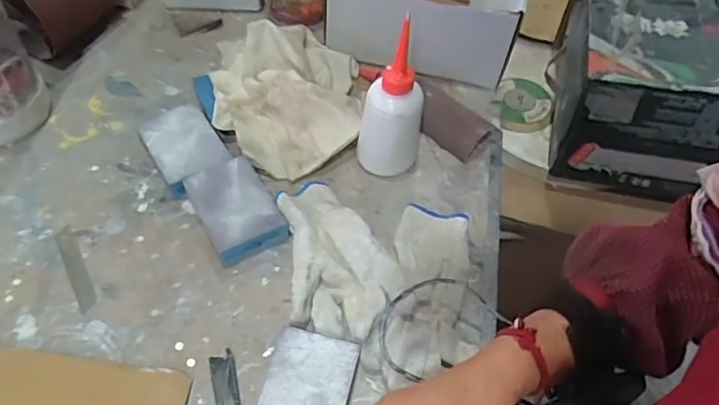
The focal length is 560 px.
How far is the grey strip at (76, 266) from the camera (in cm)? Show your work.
Edges: (61, 230), (91, 309)
Physical size ≈ 8.0 cm
Size in the image = √((91 − 61)² + (309 − 230)²) = 85 px
Depth = focal length × physical size / size in the image = 560 × 8.0 / 85 = 52.7 cm
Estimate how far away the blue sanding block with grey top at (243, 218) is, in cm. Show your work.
Edges: (212, 164), (258, 252)
Physical size ≈ 9.8 cm
Size in the image = √((258 − 212)² + (252 − 164)²) = 99 px
Depth = focal length × physical size / size in the image = 560 × 9.8 / 99 = 55.4 cm
